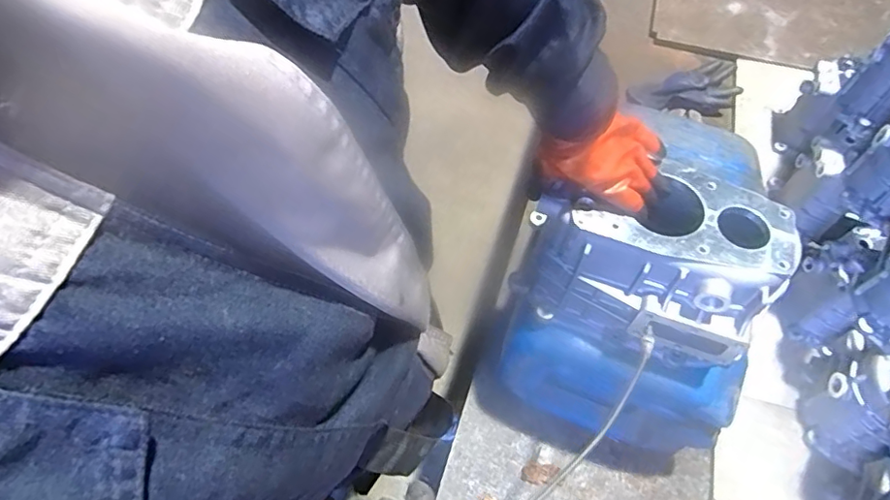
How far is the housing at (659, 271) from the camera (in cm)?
59.6
